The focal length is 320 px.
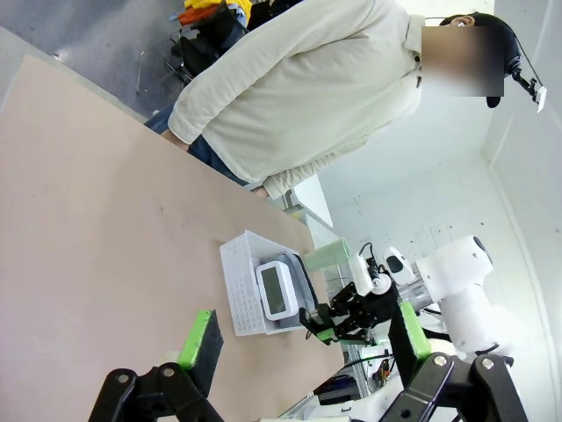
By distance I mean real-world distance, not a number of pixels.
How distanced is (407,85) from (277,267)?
54.5cm

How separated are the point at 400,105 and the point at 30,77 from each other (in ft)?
2.590

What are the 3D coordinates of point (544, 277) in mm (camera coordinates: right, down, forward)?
(2887, 673, 2576)

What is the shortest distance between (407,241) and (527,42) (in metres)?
2.646

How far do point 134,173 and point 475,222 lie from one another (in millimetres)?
3811

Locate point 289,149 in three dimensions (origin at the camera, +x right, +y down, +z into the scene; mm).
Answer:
(22, -167, 797)

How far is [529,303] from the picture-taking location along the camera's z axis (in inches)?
104.22

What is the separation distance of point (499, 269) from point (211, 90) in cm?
362.9

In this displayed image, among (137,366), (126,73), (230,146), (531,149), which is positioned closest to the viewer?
(137,366)

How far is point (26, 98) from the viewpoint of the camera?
31.7cm

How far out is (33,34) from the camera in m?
1.166

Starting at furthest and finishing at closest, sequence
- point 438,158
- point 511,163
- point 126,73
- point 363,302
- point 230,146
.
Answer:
point 438,158 > point 511,163 > point 126,73 > point 230,146 > point 363,302

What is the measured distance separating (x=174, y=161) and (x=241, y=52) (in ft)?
0.861

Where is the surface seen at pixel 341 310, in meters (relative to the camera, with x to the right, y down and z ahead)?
(0.114, 0.179, 0.577)

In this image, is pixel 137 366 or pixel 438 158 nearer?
pixel 137 366

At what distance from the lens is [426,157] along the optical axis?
11.775ft

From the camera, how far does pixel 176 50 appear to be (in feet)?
8.617

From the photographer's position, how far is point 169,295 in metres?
0.477

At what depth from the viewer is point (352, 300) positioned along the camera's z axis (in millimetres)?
560

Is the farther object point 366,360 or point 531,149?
point 531,149

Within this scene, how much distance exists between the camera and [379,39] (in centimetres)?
58.2

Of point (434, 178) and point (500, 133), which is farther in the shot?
point (434, 178)

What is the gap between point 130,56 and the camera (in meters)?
2.043
